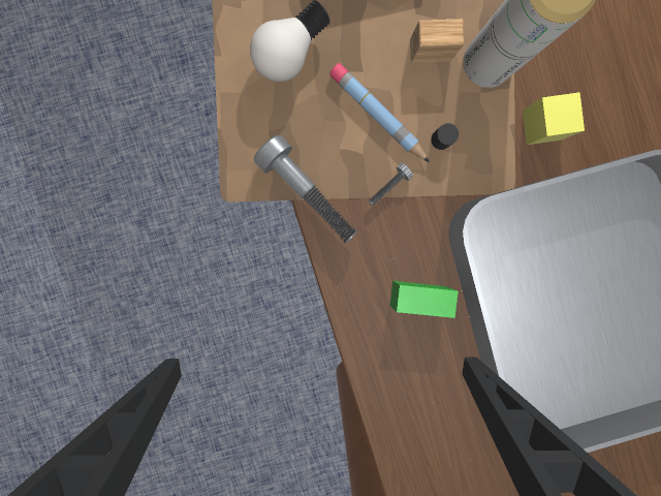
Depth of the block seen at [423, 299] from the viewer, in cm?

38.4 centimeters

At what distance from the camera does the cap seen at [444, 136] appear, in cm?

39.2 centimeters

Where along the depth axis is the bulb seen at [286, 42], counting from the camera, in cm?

35.6 centimeters

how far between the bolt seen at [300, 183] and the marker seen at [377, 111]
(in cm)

11.0 centimeters

